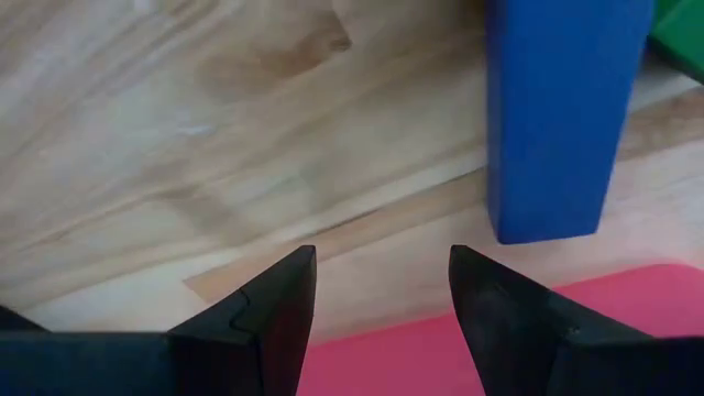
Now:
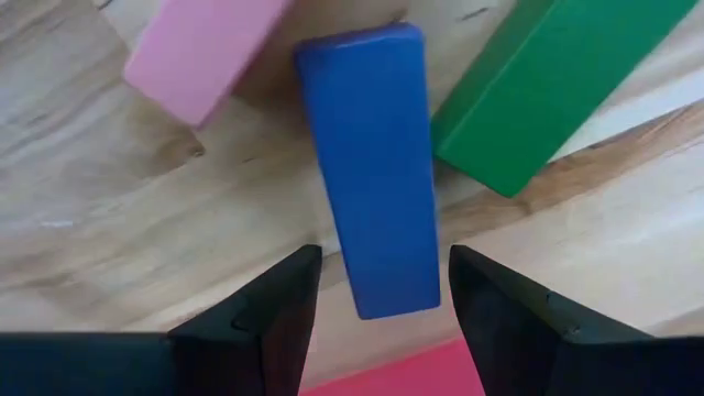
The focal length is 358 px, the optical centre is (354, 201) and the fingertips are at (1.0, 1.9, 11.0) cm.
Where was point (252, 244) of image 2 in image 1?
[383, 159]
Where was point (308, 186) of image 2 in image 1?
[464, 90]
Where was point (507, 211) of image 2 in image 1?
[693, 125]
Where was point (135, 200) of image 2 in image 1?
[270, 105]
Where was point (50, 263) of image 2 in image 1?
[180, 174]
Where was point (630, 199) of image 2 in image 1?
out of view
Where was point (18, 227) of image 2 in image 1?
[155, 134]
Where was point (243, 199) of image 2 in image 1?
[383, 103]
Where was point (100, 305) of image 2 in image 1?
[226, 218]
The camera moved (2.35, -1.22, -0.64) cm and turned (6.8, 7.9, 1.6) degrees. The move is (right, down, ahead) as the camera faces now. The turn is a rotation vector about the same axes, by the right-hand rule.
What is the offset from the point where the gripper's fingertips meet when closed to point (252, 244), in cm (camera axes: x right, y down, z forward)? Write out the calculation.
Same point in image 1: (383, 159)
Lens distortion: small
Without the rotation = (383, 159) rotated by (-6.8, -7.9, -1.6) degrees = (333, 202)
Shift in x = 333 - 252 = 81 px
Pixels from centre = 333 - 354 = -21 px
Depth = (focal length * move right - pixels from centre * move ahead) / shift = (358 * 2.35 - (-21) * (-0.64)) / 81 = (841.3 - 13.44) / 81 = 827.86 / 81 = 10.2 cm
Right of the camera = (x - centre x) * depth / focal length = (252 - 354) * 10.2 / 358 = -2.9 cm
Down from the camera = (y - centre y) * depth / focal length = (244 - 201) * 10.2 / 358 = 1.2 cm
From the fingertips = (right, down, depth) - fingertips = (-2.9, 1.2, 10.2) - (1.0, 1.9, 11.0) = (-3.9, -0.7, -0.8) cm
Is that point where the fingertips would close? maybe
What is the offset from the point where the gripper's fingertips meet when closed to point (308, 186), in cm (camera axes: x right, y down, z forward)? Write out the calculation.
Same point in image 1: (464, 90)
Lens distortion: small
Without the rotation = (464, 90) rotated by (-6.8, -7.9, -1.6) degrees = (407, 136)
Shift in x = 407 - 308 = 99 px
Pixels from centre = 407 - 354 = 53 px
Depth = (focal length * move right - pixels from centre * move ahead) / shift = (358 * 2.35 - 53 * (-0.64)) / 99 = (841.3 - (-33.92)) / 99 = 875.22 / 99 = 8.8 cm
Right of the camera = (x - centre x) * depth / focal length = (308 - 354) * 8.8 / 358 = -1.1 cm
Down from the camera = (y - centre y) * depth / focal length = (186 - 201) * 8.8 / 358 = -0.4 cm
From the fingertips = (right, down, depth) - fingertips = (-1.1, -0.4, 8.8) - (1.0, 1.9, 11.0) = (-2.1, -2.3, -2.2) cm
Is that point where the fingertips would close? no
